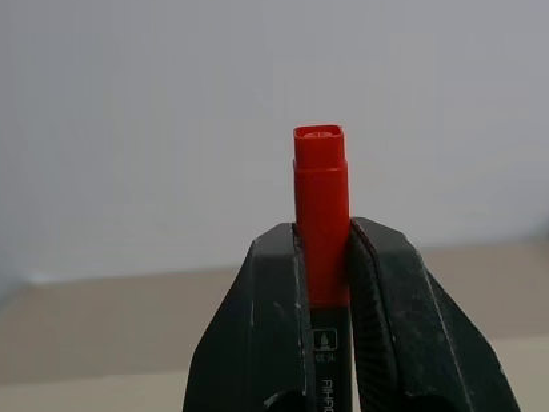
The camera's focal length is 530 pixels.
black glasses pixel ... Black glasses not visible
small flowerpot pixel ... Small flowerpot not found
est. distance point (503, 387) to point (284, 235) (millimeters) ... 44
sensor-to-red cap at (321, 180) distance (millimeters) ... 93
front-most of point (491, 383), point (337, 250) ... point (491, 383)
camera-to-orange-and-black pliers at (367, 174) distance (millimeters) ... Orange-and-black pliers not found
